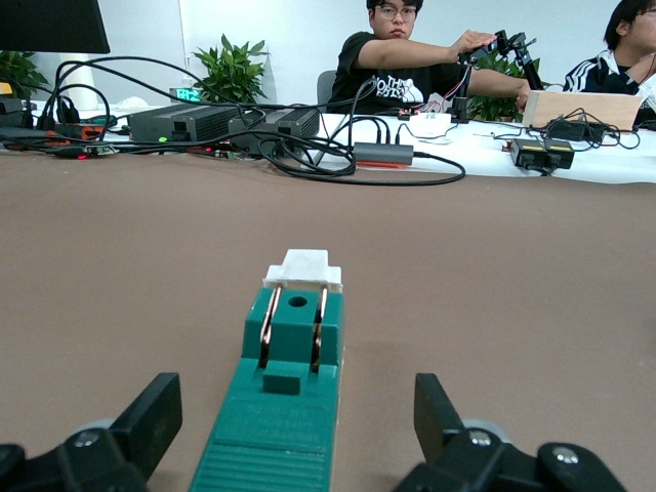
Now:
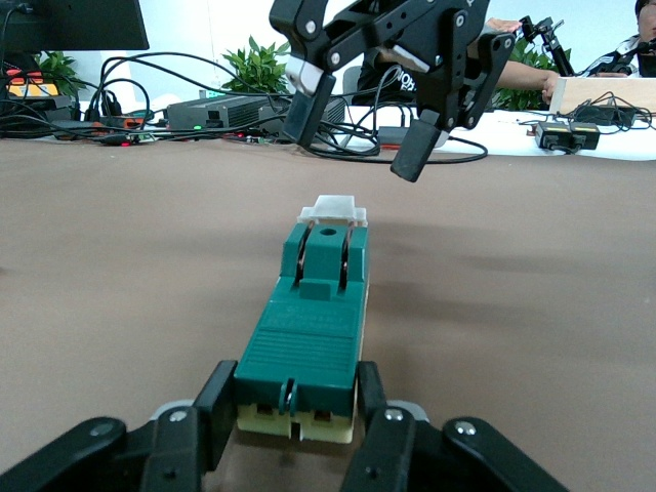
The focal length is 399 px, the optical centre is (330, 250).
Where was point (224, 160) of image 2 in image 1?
[190, 179]
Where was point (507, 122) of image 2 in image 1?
[482, 135]
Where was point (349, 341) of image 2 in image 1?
[319, 459]
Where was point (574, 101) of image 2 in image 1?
[546, 115]
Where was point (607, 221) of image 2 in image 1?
[590, 259]
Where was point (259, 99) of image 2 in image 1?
[230, 109]
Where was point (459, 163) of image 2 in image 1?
[437, 185]
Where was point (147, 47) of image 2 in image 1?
[107, 50]
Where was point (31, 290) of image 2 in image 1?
out of view
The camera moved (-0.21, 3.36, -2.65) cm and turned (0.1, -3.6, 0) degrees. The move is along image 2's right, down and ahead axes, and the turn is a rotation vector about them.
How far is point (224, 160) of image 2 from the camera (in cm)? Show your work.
In image 1: (190, 179)
Lens distortion: small
With the camera's turn undone = (190, 179) rotated by (-0.1, 3.6, 0) degrees = (218, 181)
Shift in y = 181 - 160 = 21 px
Pixels from centre = 181 - 250 = -69 px
Depth = (focal length · move down - pixels from centre · move ahead) / shift = (399 · 3.36 - (-69) · (-2.65)) / 21 = (1340.64 - 182.85) / 21 = 1157.79 / 21 = 55.1 cm
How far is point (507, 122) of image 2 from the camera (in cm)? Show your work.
In image 1: (482, 135)
Lens distortion: small
With the camera's turn undone = (482, 135) rotated by (-0.1, 3.6, 0) degrees = (511, 133)
Shift in y = 133 - 122 = 11 px
Pixels from centre = 133 - 250 = -117 px
Depth = (focal length · move down - pixels from centre · move ahead) / shift = (399 · 3.36 - (-117) · (-2.65)) / 11 = (1340.64 - 310.05) / 11 = 1030.59 / 11 = 93.7 cm
